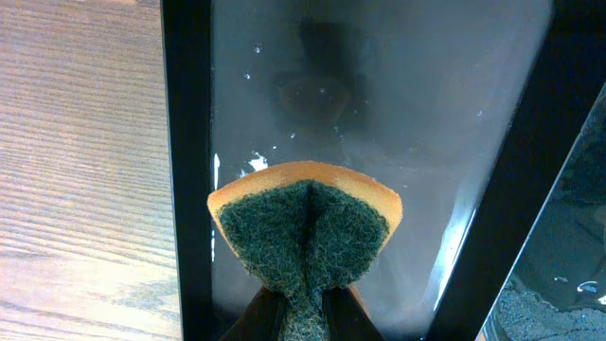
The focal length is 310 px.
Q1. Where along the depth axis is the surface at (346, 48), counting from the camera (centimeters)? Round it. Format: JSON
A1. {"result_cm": 16}

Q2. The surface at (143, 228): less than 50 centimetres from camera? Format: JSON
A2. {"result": true}

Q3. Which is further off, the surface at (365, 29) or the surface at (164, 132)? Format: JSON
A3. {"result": "surface at (164, 132)"}

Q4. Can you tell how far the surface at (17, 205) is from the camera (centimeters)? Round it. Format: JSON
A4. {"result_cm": 22}

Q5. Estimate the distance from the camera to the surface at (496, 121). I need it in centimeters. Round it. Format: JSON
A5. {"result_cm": 18}

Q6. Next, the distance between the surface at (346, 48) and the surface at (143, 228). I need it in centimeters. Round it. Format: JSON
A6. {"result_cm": 18}

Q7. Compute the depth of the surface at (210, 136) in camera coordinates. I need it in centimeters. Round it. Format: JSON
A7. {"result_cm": 19}

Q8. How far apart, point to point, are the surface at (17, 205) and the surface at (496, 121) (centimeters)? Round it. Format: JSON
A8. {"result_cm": 32}

